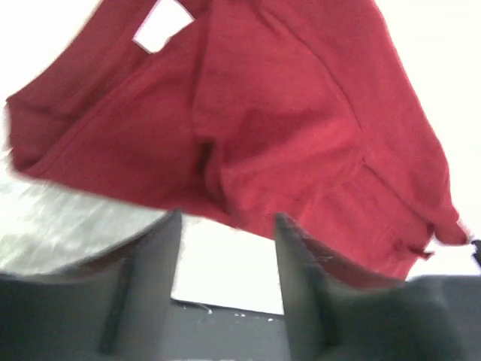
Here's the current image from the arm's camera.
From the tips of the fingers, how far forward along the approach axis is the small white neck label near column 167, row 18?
approx. 10.9 cm
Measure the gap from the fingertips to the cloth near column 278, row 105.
approx. 12.1 cm
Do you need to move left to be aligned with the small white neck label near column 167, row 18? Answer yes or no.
yes
